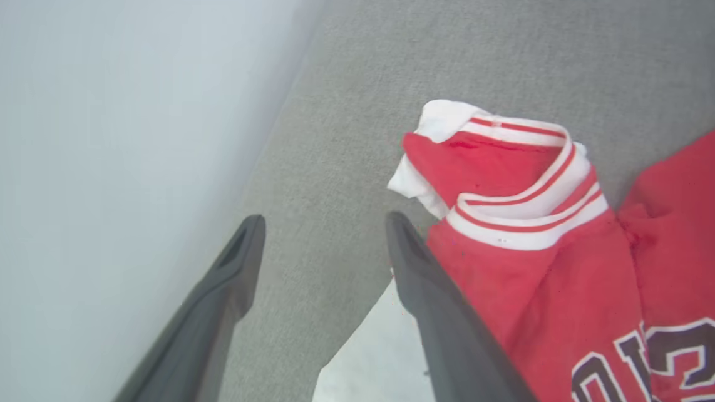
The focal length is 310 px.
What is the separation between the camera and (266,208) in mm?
316

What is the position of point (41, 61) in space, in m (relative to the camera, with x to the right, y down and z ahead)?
(-0.275, -0.123, 0.237)

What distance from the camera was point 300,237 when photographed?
0.287 m

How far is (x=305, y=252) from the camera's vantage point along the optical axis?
0.920 feet

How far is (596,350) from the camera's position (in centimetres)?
16.9

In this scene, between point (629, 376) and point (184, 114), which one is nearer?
point (629, 376)

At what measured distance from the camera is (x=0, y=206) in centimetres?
24.0

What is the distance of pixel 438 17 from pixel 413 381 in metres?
0.327

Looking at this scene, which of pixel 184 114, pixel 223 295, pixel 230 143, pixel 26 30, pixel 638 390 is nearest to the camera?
pixel 223 295

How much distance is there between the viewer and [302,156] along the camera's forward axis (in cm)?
31.7

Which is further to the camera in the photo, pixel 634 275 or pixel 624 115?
pixel 624 115

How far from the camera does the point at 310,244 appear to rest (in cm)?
28.1

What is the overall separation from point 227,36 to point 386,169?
0.295m

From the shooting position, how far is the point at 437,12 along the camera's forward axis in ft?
1.006

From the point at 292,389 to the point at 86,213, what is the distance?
281 millimetres

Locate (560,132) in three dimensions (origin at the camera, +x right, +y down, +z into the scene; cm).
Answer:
(13.7, -4.6, 21.0)

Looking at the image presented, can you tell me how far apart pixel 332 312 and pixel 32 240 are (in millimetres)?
301

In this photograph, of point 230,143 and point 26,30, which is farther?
point 230,143

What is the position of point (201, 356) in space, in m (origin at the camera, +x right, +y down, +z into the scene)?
(-0.032, 0.032, 0.061)

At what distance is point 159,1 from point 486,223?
387mm

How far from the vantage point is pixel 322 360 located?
0.804ft

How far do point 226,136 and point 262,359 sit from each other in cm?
30.7

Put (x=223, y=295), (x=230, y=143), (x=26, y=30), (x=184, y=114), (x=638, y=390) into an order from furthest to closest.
(x=230, y=143)
(x=184, y=114)
(x=26, y=30)
(x=638, y=390)
(x=223, y=295)
